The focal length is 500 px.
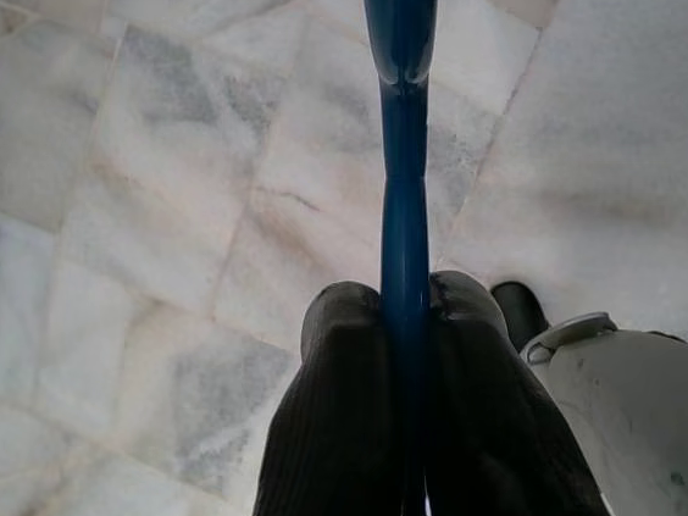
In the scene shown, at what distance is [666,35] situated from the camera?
1.844ft

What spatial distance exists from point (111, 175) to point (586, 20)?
0.666 m

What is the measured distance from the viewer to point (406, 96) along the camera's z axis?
3.39 inches

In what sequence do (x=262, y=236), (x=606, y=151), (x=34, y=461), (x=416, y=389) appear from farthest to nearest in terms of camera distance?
(x=34, y=461) → (x=262, y=236) → (x=606, y=151) → (x=416, y=389)

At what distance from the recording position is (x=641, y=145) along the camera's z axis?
0.571 meters

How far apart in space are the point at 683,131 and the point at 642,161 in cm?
5.6

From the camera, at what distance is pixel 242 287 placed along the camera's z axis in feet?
2.266

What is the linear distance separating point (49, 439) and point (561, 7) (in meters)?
0.955

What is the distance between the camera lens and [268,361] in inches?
26.96

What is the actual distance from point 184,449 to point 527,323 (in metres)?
0.516

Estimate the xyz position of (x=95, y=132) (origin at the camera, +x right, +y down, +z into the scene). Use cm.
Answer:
(-36.4, -18.4, 73.8)

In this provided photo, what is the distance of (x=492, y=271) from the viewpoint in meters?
0.613

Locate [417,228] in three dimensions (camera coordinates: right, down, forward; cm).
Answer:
(1.3, -0.5, 8.4)

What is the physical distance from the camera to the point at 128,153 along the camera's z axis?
0.725 meters

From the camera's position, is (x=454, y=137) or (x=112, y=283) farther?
(x=112, y=283)

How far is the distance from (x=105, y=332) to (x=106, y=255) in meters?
0.115

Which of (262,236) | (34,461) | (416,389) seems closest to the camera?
(416,389)

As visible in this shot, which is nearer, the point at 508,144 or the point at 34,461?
the point at 508,144

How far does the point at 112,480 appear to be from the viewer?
0.757m

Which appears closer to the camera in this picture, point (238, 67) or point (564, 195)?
point (564, 195)

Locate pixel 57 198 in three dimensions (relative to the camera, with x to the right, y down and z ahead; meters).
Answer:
(-0.431, -0.090, 0.758)

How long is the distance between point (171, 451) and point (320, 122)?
0.521m

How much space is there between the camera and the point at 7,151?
30.78 inches
